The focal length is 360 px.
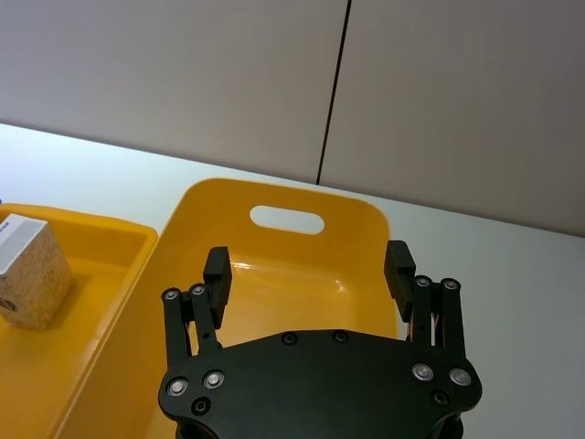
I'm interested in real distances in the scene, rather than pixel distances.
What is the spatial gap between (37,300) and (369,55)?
0.414 m

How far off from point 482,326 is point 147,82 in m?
0.524

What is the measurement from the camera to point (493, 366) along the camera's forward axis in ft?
1.258

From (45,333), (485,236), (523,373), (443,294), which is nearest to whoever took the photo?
(443,294)

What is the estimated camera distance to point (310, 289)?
16.53 inches

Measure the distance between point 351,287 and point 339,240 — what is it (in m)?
0.060

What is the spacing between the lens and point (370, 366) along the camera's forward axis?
110 mm

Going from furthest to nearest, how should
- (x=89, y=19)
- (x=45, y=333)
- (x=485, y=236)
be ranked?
(x=485, y=236)
(x=89, y=19)
(x=45, y=333)

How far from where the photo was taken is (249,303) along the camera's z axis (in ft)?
1.306

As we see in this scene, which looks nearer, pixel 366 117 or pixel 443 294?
pixel 443 294

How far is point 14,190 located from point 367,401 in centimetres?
55.3

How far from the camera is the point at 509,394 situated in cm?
36.4

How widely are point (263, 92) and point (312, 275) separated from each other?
237 millimetres

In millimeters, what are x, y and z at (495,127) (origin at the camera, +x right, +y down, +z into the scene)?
(235, -106, 416)

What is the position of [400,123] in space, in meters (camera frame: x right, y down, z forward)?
(0.131, -0.117, 0.440)

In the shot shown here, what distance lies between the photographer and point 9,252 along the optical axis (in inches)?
11.47

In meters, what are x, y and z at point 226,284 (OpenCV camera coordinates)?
(-0.032, 0.031, 0.167)

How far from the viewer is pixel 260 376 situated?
109 mm

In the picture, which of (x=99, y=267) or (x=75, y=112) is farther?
(x=75, y=112)

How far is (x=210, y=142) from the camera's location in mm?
530

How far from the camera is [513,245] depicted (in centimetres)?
51.0

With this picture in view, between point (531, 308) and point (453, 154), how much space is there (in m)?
0.215
